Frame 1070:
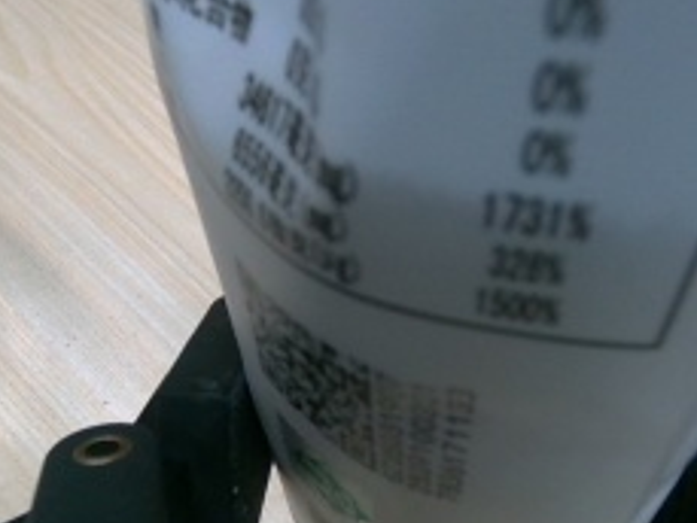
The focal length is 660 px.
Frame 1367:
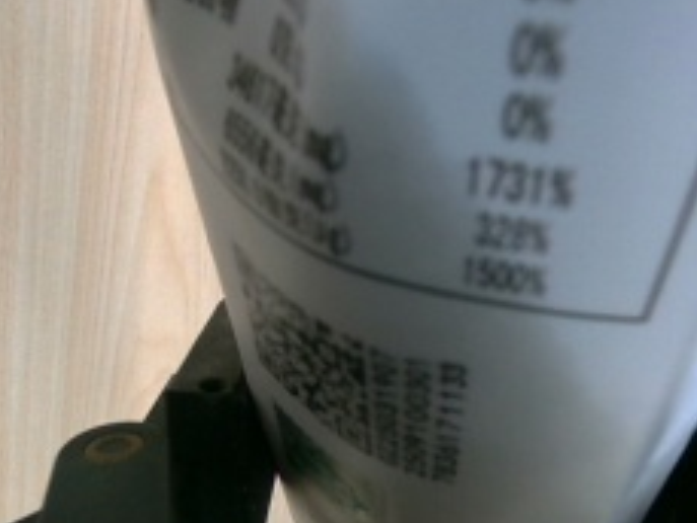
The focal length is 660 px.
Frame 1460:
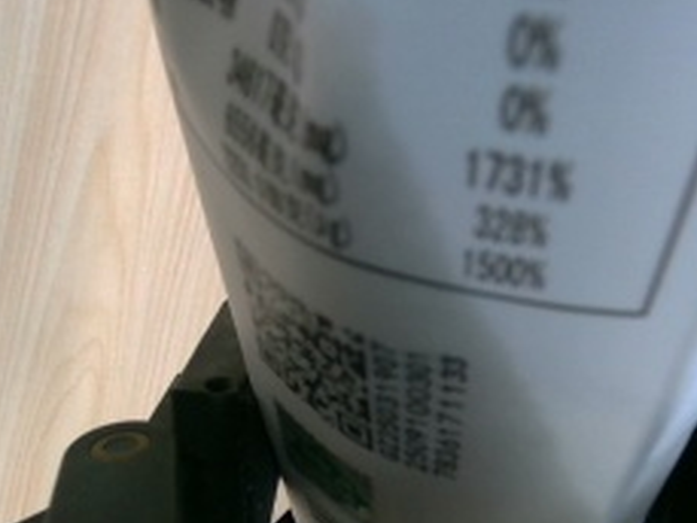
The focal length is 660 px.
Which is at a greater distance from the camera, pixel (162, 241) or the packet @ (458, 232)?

pixel (162, 241)

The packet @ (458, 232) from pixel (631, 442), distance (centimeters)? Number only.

2.8

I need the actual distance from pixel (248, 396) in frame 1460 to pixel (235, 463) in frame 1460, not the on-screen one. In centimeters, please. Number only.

0.8

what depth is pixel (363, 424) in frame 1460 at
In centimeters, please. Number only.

6.6

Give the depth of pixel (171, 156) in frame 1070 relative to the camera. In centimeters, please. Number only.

30.9

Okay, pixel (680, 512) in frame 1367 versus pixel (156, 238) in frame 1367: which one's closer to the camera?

pixel (680, 512) in frame 1367

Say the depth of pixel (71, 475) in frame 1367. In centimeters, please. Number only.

6.5

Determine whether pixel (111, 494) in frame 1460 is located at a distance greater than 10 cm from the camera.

No.

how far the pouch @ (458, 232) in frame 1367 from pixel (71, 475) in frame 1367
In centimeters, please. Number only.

4.6

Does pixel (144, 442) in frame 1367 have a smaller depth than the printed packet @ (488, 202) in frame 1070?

No.

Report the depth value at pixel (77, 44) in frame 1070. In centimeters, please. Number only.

34.4

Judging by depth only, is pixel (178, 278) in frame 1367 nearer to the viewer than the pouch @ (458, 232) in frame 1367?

No.

